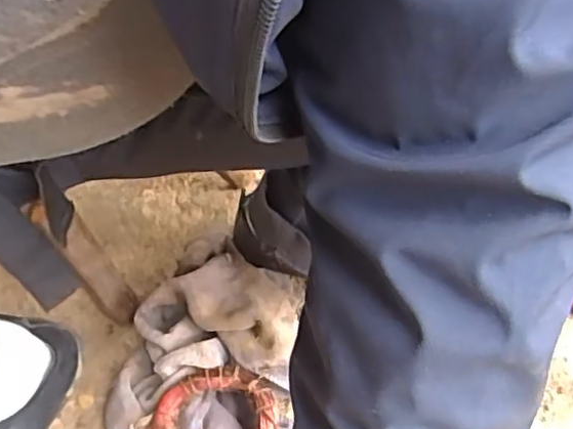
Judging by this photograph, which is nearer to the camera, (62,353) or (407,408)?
(407,408)

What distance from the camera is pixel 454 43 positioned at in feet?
0.553

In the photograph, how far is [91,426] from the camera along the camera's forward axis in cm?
56.4

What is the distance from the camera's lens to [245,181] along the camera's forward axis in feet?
2.315

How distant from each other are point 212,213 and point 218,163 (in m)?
0.301

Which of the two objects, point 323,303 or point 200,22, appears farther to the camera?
point 323,303

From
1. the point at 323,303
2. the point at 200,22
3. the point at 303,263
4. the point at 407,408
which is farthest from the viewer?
the point at 303,263

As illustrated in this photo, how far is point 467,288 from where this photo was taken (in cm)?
19.9

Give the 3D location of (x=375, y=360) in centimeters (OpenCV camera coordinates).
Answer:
(3.4, 5.6, 22.1)

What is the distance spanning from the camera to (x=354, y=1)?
7.17 inches

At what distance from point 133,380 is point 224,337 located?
8.8 centimetres

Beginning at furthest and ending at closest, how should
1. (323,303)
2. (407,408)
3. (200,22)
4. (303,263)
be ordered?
(303,263) → (323,303) → (407,408) → (200,22)

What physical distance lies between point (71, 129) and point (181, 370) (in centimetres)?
30.5

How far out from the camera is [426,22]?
169 millimetres

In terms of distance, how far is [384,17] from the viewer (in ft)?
0.578

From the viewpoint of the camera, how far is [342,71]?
7.70 inches

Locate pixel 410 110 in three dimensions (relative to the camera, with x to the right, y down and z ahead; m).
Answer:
(0.040, -0.033, 0.187)

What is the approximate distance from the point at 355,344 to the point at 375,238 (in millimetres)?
46

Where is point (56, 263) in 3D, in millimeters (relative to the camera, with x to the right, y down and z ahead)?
(-159, 38, 474)

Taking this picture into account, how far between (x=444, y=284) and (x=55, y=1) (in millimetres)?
146

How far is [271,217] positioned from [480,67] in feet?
1.136

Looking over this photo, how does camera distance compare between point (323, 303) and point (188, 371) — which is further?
point (188, 371)

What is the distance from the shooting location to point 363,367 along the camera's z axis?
22.6 cm
